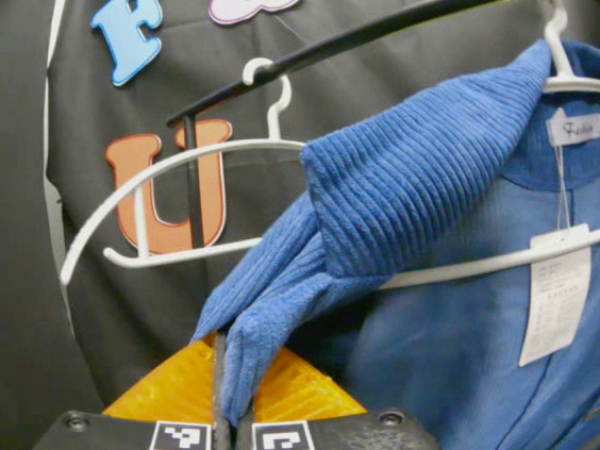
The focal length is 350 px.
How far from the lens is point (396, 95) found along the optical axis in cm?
51.3

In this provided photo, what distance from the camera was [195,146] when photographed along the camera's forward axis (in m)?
0.38

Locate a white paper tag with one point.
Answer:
(555, 293)

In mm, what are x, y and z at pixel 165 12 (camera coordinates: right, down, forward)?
(-269, -511, 546)

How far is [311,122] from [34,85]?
0.64 metres

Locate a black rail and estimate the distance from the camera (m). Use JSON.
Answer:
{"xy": [399, 22], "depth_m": 0.177}

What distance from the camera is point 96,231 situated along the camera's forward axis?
63.8 centimetres

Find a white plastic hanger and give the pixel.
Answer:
(580, 85)

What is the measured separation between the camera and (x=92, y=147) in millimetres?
610

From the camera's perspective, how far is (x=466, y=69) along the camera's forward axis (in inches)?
18.85

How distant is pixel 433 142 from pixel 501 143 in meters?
0.03

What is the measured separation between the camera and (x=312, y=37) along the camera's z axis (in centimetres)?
52.3

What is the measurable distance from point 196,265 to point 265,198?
0.20 m

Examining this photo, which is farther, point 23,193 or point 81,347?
point 81,347

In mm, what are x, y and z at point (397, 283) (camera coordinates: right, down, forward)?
(42, 29, 141)

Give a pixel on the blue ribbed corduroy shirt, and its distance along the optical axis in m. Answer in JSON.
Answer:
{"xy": [407, 186], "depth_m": 0.121}

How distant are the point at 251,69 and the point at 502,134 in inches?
8.55

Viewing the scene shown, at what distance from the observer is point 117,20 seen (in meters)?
0.56

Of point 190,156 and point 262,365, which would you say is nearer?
point 262,365

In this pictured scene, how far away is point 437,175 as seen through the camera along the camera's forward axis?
12.1 cm

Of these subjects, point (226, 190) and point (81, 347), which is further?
point (81, 347)
